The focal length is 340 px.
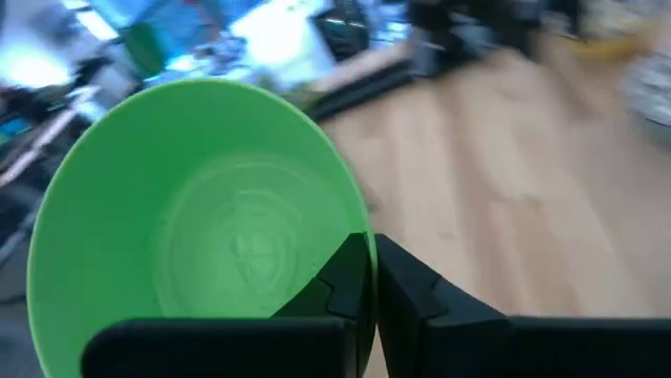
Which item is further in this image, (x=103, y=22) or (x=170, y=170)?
(x=103, y=22)

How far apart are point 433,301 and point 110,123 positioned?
13.1cm

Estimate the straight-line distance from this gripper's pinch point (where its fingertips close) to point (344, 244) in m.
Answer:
0.016

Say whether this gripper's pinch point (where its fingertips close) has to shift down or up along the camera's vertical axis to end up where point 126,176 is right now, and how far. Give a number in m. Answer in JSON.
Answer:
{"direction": "up", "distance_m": 0.025}

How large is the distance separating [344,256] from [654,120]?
0.351m

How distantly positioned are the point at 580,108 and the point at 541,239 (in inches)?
7.16

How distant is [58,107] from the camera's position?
321.0 cm

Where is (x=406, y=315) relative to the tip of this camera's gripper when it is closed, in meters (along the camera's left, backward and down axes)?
(-0.004, 0.042, 0.006)

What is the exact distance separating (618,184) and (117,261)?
0.409 m

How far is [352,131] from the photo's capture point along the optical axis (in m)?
0.602

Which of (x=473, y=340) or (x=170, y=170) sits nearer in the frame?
(x=473, y=340)

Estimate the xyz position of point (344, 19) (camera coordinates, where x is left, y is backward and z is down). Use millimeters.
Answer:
(-38, -1920, -980)

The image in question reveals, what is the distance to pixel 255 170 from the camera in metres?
0.145

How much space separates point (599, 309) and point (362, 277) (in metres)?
0.296

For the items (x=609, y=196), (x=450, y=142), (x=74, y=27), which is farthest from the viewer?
(x=74, y=27)

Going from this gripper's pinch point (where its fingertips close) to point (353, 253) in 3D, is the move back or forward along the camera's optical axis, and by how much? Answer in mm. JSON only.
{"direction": "back", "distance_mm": 21}

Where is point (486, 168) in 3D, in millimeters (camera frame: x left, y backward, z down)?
(-182, -412, -29)

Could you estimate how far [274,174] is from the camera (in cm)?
14.2

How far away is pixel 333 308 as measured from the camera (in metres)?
0.061

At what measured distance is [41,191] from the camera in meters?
2.858

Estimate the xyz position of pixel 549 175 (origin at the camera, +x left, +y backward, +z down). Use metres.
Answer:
(-0.230, -0.365, -0.018)

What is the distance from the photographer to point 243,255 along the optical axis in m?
0.147

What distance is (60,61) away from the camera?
3.305 m

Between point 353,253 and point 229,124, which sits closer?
point 353,253

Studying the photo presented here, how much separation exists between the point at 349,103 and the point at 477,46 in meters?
0.235

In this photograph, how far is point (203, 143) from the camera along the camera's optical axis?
14.1 cm

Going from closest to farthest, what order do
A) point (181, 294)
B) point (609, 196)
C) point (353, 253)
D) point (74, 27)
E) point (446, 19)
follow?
point (353, 253) → point (181, 294) → point (609, 196) → point (446, 19) → point (74, 27)
